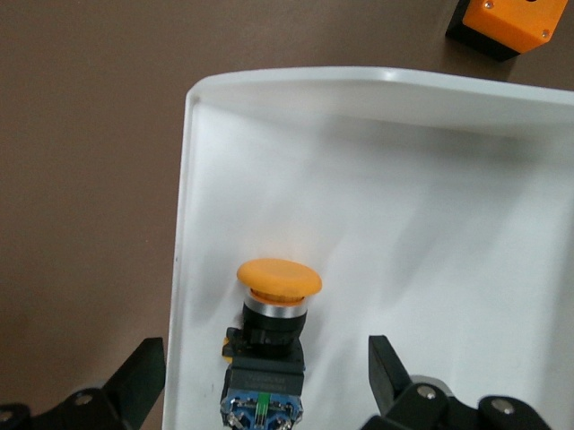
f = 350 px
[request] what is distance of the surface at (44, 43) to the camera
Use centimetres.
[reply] approximately 34.3 cm
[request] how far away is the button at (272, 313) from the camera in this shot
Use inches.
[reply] approximately 6.1 in
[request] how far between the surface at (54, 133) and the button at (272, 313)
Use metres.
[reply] approximately 0.334 m
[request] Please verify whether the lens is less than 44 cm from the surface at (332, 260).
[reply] yes
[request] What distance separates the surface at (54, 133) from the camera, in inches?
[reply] approximately 13.9 in
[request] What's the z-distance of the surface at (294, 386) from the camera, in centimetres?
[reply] approximately 15.1 cm
